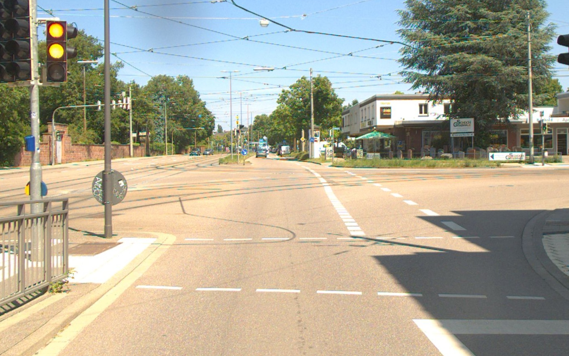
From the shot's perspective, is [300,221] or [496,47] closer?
[300,221]

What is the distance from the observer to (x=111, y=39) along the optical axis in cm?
1159

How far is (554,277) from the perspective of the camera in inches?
331

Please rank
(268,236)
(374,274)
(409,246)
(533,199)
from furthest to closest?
(533,199), (268,236), (409,246), (374,274)

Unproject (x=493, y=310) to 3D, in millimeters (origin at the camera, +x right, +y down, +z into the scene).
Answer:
(2057, 1243, 6746)

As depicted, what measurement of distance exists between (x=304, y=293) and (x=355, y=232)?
511 centimetres

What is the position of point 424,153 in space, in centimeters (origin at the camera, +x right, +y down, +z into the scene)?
(1219, -206, 5931)

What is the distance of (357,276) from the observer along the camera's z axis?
846 centimetres

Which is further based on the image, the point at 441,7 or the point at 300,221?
the point at 441,7

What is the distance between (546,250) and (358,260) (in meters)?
2.95

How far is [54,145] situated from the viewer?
214 feet

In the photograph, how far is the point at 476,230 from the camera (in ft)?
41.7

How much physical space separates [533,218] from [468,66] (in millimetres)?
45222

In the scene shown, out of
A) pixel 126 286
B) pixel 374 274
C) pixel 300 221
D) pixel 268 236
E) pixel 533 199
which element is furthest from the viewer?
pixel 533 199

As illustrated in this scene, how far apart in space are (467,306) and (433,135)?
68.4 metres

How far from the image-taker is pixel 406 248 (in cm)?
1076

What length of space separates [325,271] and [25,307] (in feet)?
12.2

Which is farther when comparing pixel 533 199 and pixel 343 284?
pixel 533 199

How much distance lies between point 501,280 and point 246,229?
607cm

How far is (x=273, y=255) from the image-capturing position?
33.0 feet

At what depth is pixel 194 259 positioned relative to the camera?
9.73 m

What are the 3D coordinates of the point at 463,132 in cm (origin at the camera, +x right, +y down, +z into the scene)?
(1657, -398, 6302)

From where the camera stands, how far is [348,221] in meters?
14.3
